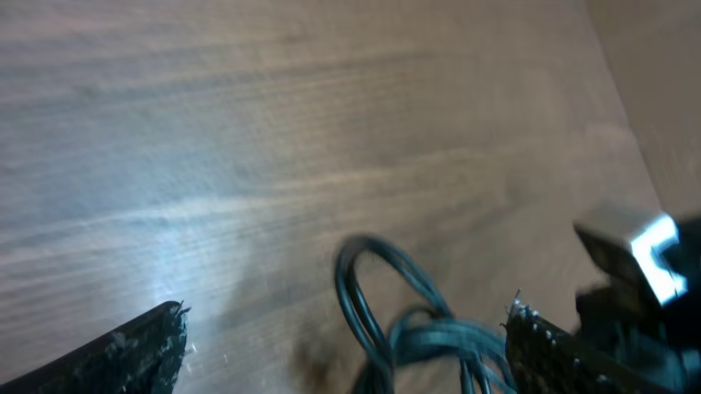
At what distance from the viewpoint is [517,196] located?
42.7 cm

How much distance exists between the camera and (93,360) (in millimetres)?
63

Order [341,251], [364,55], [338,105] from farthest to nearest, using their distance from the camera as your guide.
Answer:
[364,55]
[338,105]
[341,251]

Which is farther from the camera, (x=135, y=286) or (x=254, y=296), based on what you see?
(x=254, y=296)

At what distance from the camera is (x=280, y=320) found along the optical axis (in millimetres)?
232

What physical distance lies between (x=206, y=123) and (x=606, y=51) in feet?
2.868

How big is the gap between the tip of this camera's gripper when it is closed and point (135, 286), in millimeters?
151

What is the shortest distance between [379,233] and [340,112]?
0.352 ft

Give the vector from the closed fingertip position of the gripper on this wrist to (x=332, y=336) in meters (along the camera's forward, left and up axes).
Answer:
(0.154, 0.012, -0.064)

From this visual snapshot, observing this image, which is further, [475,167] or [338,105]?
[475,167]

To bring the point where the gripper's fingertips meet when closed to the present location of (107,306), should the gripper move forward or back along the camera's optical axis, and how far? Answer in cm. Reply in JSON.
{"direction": "forward", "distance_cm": 8.7}

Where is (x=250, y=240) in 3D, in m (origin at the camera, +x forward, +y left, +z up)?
(0.233, 0.066, -0.028)

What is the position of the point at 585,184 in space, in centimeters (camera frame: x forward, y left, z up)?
(54.4, -36.1, 2.0)

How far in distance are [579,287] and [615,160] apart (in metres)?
0.313

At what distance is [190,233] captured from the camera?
0.698ft

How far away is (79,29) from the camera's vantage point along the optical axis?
0.204m

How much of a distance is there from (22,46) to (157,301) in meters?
0.154

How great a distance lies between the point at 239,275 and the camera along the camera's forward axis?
22.3 centimetres

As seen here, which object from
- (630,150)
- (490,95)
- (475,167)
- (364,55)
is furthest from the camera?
(630,150)

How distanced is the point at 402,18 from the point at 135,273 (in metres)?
0.347

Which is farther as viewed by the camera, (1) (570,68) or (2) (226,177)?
(1) (570,68)

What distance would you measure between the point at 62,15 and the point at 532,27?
2.021 feet

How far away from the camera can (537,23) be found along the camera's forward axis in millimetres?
586

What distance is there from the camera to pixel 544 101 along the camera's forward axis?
53.3 cm

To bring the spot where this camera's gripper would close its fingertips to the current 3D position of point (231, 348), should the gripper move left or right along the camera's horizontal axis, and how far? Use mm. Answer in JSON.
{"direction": "left", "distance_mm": 71}

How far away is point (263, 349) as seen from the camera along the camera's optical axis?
8.71 inches

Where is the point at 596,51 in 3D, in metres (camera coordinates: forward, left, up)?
(0.725, -0.504, 0.300)
